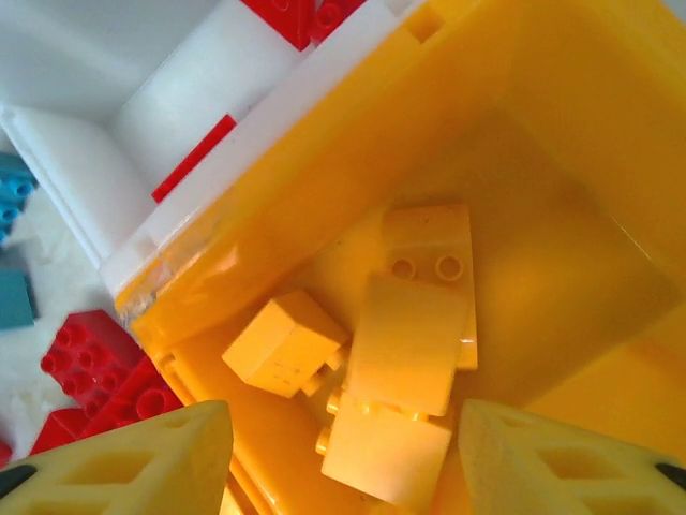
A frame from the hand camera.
Sliding the white bin at [161, 97] straight sideways out of the frame, which way is the longer trip, right or left? Answer: right
Which side of the frame, right or left, is free of the orange-yellow bin at [504, 130]? Answer: left
Which vertical edge of the picture, right or left, is nearest to the white bin at [161, 97]? Answer: left
